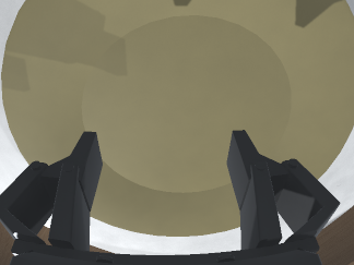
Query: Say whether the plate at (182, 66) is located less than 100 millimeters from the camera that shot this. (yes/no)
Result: no
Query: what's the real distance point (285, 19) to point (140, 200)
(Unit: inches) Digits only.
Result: 7.3
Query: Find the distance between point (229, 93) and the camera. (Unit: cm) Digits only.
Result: 16.8
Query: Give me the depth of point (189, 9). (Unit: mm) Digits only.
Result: 132
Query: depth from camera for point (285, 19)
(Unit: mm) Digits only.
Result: 132
